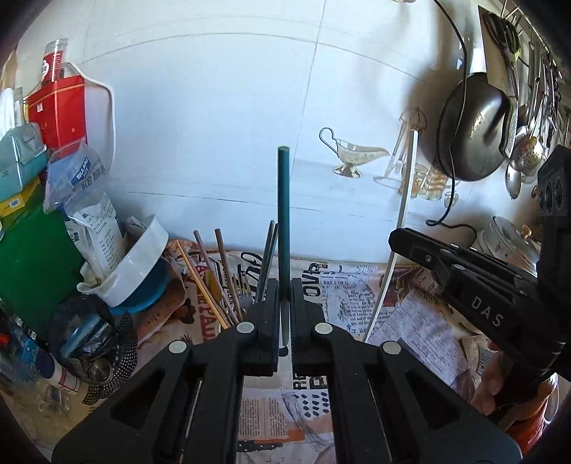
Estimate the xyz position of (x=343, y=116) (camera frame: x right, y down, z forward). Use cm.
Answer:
(9.1, -18.0, 30.6)

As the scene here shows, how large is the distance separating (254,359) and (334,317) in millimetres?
401

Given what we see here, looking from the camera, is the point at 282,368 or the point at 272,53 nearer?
the point at 272,53

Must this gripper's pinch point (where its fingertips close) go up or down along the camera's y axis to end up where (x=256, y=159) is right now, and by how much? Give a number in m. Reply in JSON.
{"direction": "up", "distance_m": 0.152}

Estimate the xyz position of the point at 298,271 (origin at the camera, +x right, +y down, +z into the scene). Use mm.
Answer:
(28, 93, 491)

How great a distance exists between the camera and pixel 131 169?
334 millimetres

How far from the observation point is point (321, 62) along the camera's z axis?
251mm

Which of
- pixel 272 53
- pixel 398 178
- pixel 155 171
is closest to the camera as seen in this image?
pixel 272 53

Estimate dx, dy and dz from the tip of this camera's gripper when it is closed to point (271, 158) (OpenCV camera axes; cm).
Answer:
(-2.4, -15.3, 21.9)

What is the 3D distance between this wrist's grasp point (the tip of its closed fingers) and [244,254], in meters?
0.31

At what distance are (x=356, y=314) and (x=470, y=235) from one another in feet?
1.40

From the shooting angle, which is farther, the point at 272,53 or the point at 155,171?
the point at 155,171

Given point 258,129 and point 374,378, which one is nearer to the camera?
point 374,378

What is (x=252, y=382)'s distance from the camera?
0.970 feet

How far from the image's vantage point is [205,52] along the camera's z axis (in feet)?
0.75

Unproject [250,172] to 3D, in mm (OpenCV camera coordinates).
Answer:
(-60, -99, 363)

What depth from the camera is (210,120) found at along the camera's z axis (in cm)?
30.1

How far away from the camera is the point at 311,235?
45.2 cm

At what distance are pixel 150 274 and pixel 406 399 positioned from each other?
1.410ft

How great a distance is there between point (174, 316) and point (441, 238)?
25.72 inches

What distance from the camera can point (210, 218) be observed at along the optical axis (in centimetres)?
41.7

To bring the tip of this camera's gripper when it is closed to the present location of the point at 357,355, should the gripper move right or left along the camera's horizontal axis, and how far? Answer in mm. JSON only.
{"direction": "right", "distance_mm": 24}

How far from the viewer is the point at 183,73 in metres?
0.25

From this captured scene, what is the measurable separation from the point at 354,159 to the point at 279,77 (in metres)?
0.18

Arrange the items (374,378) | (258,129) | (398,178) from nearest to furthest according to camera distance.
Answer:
(374,378)
(258,129)
(398,178)

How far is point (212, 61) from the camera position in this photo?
9.50 inches

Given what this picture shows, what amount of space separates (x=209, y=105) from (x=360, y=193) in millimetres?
309
